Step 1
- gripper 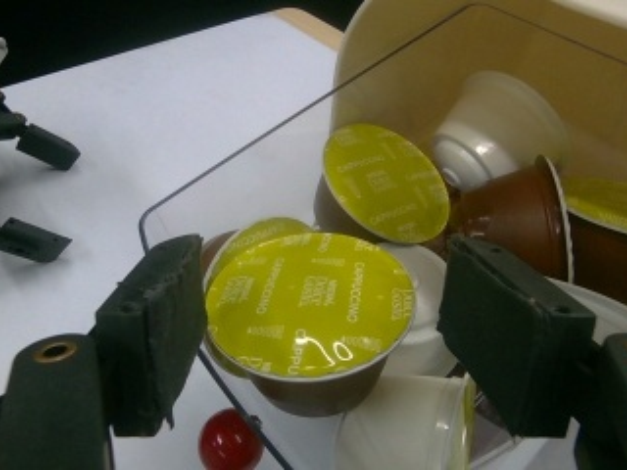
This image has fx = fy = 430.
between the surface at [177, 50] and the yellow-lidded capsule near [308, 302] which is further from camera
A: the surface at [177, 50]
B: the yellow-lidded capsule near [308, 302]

A: the surface at [177, 50]

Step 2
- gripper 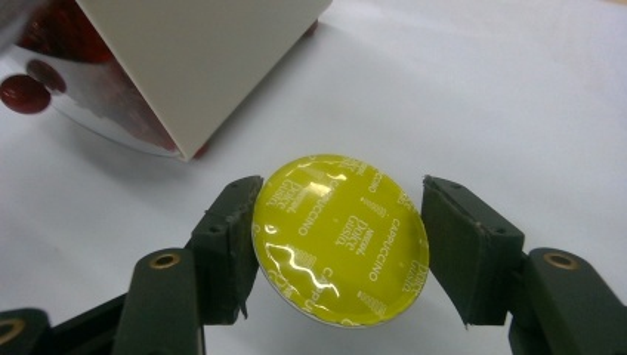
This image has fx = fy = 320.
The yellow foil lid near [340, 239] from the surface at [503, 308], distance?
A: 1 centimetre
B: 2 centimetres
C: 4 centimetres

C: 4 centimetres

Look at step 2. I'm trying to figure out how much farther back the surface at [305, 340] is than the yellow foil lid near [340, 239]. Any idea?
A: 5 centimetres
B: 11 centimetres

A: 5 centimetres

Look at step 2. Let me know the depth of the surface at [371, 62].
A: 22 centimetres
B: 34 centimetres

A: 22 centimetres

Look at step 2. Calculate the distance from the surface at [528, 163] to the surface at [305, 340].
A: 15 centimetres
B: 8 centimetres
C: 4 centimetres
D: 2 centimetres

A: 15 centimetres

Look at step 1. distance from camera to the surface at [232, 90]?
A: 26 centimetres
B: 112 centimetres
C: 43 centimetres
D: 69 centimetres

C: 43 centimetres

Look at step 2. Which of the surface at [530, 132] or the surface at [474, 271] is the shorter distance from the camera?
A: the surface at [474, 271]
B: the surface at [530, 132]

A: the surface at [474, 271]

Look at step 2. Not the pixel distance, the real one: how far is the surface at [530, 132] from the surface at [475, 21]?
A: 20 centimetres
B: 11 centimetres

B: 11 centimetres

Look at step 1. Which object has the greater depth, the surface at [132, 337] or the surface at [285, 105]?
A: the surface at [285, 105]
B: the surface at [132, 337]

A: the surface at [285, 105]

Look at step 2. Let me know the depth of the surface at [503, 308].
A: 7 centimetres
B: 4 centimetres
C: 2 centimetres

A: 7 centimetres

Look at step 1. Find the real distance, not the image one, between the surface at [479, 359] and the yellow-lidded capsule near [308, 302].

4 centimetres

